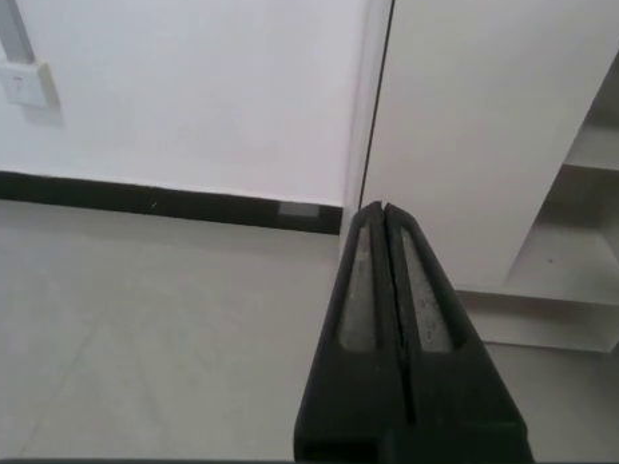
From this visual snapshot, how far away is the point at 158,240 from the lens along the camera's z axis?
806 millimetres

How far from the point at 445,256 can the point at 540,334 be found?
28.9 centimetres

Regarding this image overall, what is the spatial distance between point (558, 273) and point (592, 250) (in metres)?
0.094

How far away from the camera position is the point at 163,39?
2.203 ft

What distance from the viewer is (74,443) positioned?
56.1cm

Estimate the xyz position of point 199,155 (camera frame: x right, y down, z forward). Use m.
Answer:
(-0.191, -0.134, 0.782)

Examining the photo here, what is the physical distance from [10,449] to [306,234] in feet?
1.723

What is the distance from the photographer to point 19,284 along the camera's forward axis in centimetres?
72.5

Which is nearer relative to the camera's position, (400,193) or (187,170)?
(400,193)

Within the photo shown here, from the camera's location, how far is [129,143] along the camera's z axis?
778mm

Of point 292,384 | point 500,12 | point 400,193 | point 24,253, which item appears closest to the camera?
point 500,12

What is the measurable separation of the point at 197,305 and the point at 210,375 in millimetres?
127

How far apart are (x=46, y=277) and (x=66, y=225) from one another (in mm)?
119

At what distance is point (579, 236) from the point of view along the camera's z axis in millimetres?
698

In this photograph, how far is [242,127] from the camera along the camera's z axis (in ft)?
2.438

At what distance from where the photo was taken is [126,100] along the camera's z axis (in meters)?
0.733

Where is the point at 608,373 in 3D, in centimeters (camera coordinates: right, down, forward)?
(49.7, 23.6, 67.2)

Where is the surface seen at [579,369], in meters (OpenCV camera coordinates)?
(0.447, 0.228, 0.676)

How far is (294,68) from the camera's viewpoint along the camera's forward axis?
2.225 feet

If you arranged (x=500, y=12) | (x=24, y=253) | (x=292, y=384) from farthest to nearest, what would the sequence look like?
(x=24, y=253), (x=292, y=384), (x=500, y=12)

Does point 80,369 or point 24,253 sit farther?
point 24,253

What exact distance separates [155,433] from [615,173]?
0.793 meters
